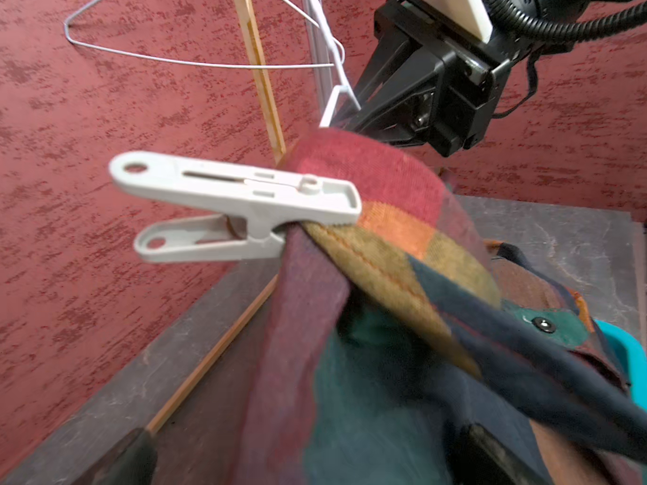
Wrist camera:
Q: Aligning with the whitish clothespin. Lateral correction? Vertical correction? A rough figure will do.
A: 1 cm left, 7 cm up
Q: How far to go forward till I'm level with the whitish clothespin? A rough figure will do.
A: roughly 1 cm
